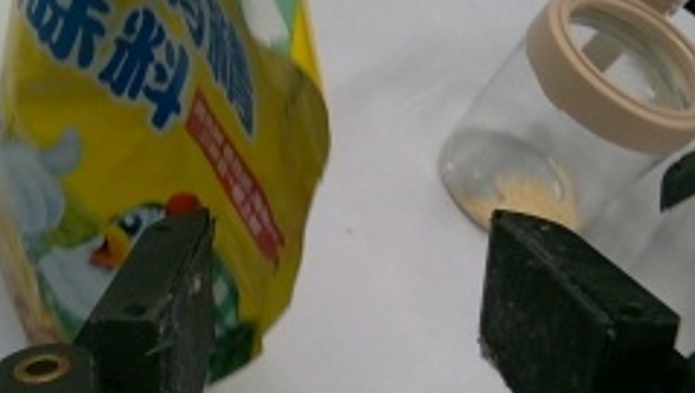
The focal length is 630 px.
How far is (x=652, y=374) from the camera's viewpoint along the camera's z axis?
0.245 feet

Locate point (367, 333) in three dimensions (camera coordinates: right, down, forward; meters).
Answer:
(0.008, 0.056, 0.257)

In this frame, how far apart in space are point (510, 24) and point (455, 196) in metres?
0.164

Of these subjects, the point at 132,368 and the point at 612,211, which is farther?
the point at 612,211

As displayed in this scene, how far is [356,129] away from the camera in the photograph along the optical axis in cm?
32.1

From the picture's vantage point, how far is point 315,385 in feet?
0.772

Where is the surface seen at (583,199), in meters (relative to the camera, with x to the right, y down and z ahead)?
(0.101, 0.002, 0.284)

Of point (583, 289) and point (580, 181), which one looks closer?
point (583, 289)

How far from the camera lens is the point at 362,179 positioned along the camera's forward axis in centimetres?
30.4

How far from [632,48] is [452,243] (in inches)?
4.60

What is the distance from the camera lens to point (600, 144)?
0.258 metres

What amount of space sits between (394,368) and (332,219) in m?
0.071

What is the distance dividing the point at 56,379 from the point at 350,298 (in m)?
0.203

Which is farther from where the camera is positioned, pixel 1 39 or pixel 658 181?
pixel 658 181

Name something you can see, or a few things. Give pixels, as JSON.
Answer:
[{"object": "clear jar", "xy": [580, 106]}]

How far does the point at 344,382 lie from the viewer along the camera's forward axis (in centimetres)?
24.0

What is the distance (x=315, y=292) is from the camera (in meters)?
0.259

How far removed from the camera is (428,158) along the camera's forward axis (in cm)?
32.8
